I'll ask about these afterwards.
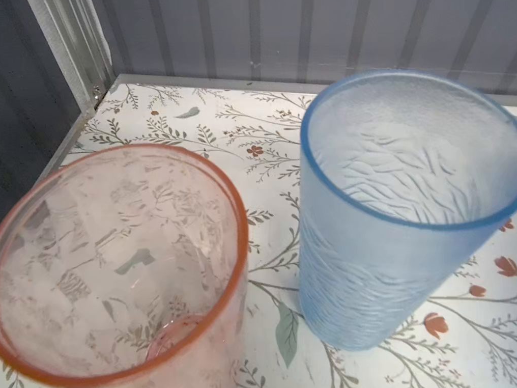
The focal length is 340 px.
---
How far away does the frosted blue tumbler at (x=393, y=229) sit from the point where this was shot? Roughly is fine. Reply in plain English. Estimated at 11 centimetres.
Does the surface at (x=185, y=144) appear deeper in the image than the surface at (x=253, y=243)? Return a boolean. True
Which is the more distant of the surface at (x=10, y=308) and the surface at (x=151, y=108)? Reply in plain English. That's the surface at (x=151, y=108).
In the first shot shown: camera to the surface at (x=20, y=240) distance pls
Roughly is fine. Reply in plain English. It's roughly 11 centimetres from the lens.
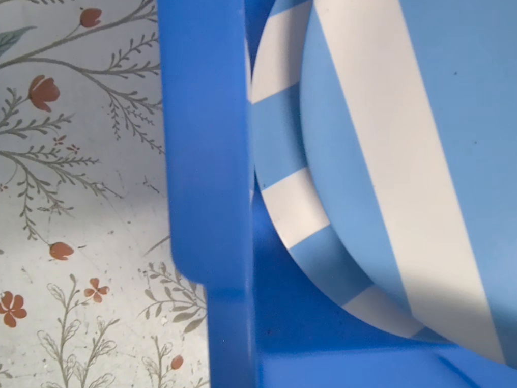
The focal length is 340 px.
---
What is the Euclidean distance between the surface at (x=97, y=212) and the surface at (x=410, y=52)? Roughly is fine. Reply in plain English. roughly 16 centimetres
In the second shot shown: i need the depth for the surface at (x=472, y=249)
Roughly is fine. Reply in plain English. I'd say 13 centimetres.
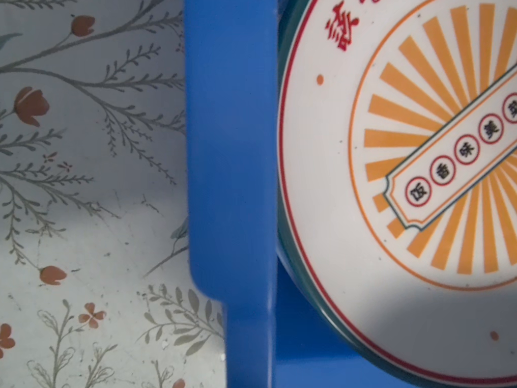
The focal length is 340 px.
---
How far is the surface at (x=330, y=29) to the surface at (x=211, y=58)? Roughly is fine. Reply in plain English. Around 8 centimetres, point to point.
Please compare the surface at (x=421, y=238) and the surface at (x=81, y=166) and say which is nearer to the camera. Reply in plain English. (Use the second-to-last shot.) The surface at (x=421, y=238) is closest.
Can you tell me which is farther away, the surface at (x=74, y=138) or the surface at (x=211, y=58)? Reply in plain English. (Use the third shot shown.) the surface at (x=74, y=138)
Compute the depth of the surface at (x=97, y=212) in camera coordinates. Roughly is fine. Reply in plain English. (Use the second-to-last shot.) Depth: 18 centimetres.
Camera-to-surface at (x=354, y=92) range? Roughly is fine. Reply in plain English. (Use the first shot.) It's about 15 centimetres away.
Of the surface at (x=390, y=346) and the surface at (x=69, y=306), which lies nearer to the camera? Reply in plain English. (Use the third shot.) Looks like the surface at (x=390, y=346).
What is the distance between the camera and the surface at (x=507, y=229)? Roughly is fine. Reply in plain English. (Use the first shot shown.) Maybe 27 centimetres.
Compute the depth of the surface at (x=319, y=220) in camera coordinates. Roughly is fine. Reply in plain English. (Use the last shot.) 14 centimetres from the camera.
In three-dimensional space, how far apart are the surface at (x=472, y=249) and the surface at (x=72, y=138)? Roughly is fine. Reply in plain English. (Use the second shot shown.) Approximately 19 centimetres.
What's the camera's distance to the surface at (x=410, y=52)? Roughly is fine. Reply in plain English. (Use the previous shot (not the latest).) Approximately 13 centimetres.
